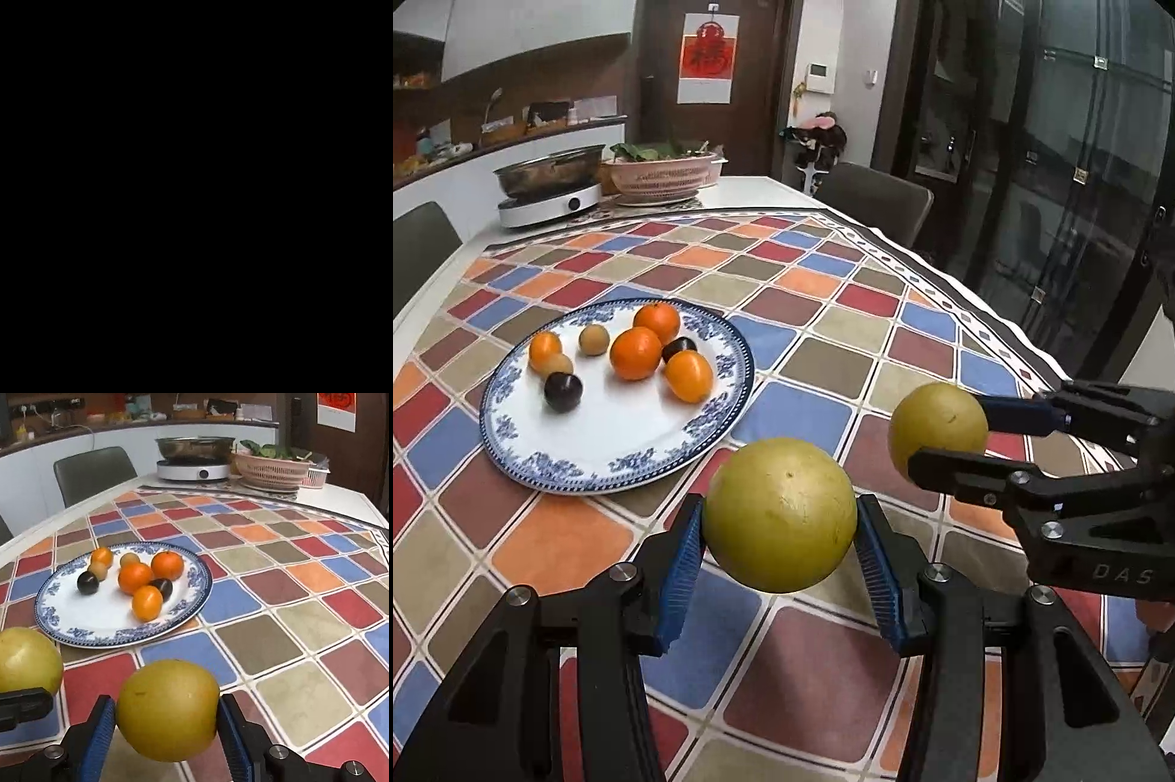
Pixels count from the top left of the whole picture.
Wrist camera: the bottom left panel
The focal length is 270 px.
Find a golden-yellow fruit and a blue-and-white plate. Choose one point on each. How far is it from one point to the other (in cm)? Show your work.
Golden-yellow fruit: pixel (168, 710), depth ≈ 10.1 cm
Blue-and-white plate: pixel (118, 640), depth ≈ 24.6 cm
Gap across the image ≈ 5.0 cm
Depth gap = 24.6 - 10.1 = 14.5 cm
Distance = √(gap across the image² + depth gap²) = √(5.0² + 14.5²) = 15.3 cm
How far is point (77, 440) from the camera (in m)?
1.103
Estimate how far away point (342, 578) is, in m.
0.322
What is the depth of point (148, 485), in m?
0.765
